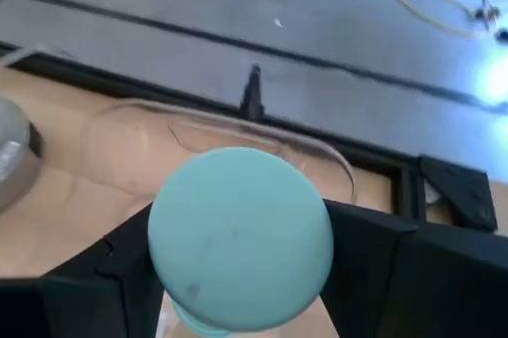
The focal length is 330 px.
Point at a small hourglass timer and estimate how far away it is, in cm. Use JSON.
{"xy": [239, 232], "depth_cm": 7.5}
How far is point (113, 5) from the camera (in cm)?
176.9
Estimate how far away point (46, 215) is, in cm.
27.9
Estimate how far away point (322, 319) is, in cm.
24.4
